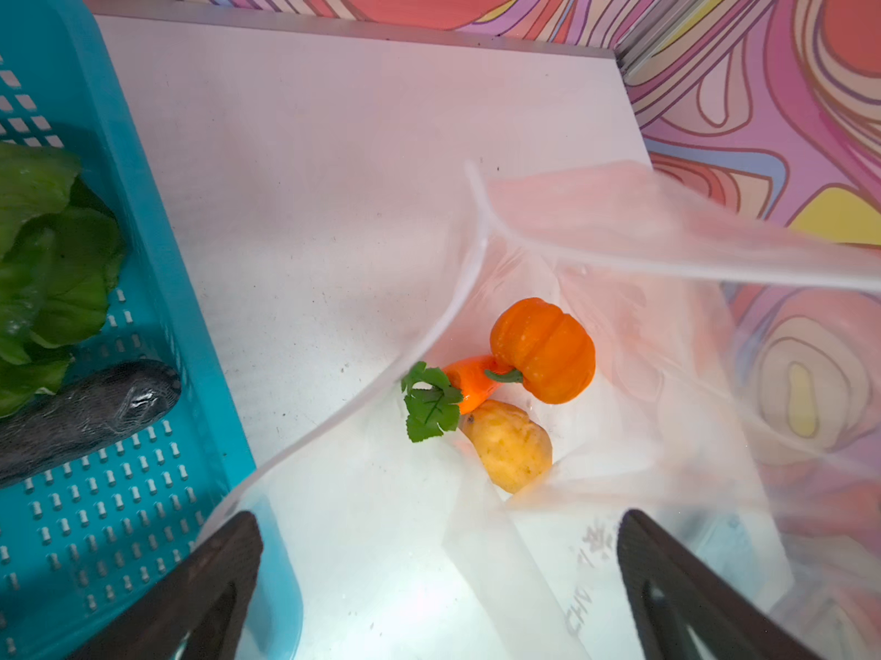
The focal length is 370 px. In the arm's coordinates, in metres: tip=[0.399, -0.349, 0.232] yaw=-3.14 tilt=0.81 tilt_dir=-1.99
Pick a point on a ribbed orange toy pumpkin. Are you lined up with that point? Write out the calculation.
Ribbed orange toy pumpkin: at (544, 348)
Going straight down, the gripper lands at: (324, 463)
Offset right in the image ≈ 0.135 m
Offset up in the image ≈ 0.076 m
Image right, in the arm's axes = (cos(yaw), sin(yaw)) = (cos(-3.14), sin(-3.14)) = (-1.000, -0.002)
Image up, in the arm's axes = (-sin(yaw), cos(yaw)) = (0.002, -1.000)
Move = offset right × image right + offset up × image up = 0.135 × (-1.000, -0.002) + 0.076 × (0.002, -1.000) = (-0.135, -0.076) m
Goal = tip + move = (0.399, -0.349) + (-0.135, -0.076) = (0.264, -0.425) m
Distance to move = √((-0.135)² + (-0.076)²) = 0.155 m
Lined up (within 0.02 m)? 0.155 ≥ 0.02, so no
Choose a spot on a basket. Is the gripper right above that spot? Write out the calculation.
Basket: at (180, 286)
Going straight down, the gripper lands at: (324, 463)
Offset right in the image ≈ -0.087 m
Offset up in the image ≈ 0.088 m
Image right, in the arm's axes = (cos(yaw), sin(yaw)) = (cos(-3.14), sin(-3.14)) = (-1.000, -0.002)
Image up, in the arm's axes = (-sin(yaw), cos(yaw)) = (0.002, -1.000)
Move = offset right × image right + offset up × image up = -0.087 × (-1.000, -0.002) + 0.088 × (0.002, -1.000) = (0.087, -0.088) m
Goal = tip + move = (0.399, -0.349) + (0.087, -0.088) = (0.486, -0.437) m
Distance to move = √(0.087² + (-0.088)²) = 0.124 m
Lined up (within 0.02 m)? 0.124 ≥ 0.02, so no
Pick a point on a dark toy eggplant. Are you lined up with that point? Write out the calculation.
Dark toy eggplant: at (37, 422)
Going straight down, the gripper lands at: (324, 463)
Offset right in the image ≈ -0.157 m
Offset up in the image ≈ 0.028 m
Image right, in the arm's axes = (cos(yaw), sin(yaw)) = (cos(-3.14), sin(-3.14)) = (-1.000, -0.002)
Image up, in the arm's axes = (-sin(yaw), cos(yaw)) = (0.002, -1.000)
Move = offset right × image right + offset up × image up = -0.157 × (-1.000, -0.002) + 0.028 × (0.002, -1.000) = (0.157, -0.028) m
Goal = tip + move = (0.399, -0.349) + (0.157, -0.028) = (0.556, -0.377) m
Distance to move = √(0.157² + (-0.028)²) = 0.159 m
Lined up (within 0.02 m)? 0.159 ≥ 0.02, so no
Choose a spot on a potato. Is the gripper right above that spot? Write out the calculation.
Potato: at (510, 446)
Going straight down, the gripper lands at: (324, 463)
Offset right in the image ≈ 0.130 m
Offset up in the image ≈ 0.011 m
Image right, in the arm's axes = (cos(yaw), sin(yaw)) = (cos(-3.14), sin(-3.14)) = (-1.000, -0.002)
Image up, in the arm's axes = (-sin(yaw), cos(yaw)) = (0.002, -1.000)
Move = offset right × image right + offset up × image up = 0.130 × (-1.000, -0.002) + 0.011 × (0.002, -1.000) = (-0.130, -0.011) m
Goal = tip + move = (0.399, -0.349) + (-0.130, -0.011) = (0.269, -0.360) m
Distance to move = √((-0.130)² + (-0.011)²) = 0.130 m
Lined up (within 0.02 m)? 0.130 ≥ 0.02, so no
